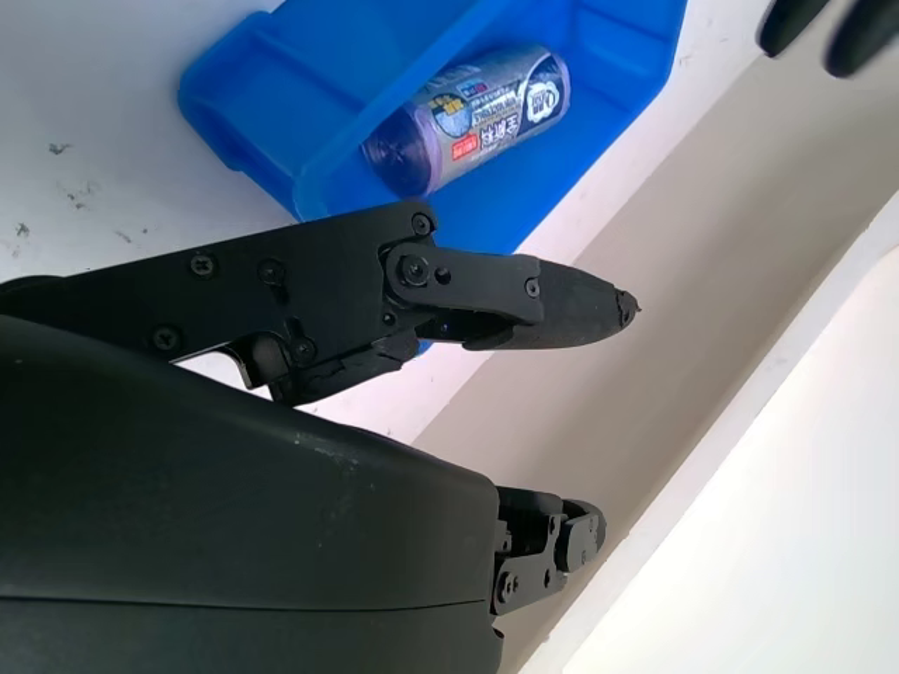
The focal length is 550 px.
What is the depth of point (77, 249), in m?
0.195
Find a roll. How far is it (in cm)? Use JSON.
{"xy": [469, 111], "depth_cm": 25.4}
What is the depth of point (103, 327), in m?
0.065
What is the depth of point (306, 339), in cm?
8.0
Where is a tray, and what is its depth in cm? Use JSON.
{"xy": [240, 121], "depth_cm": 18.0}
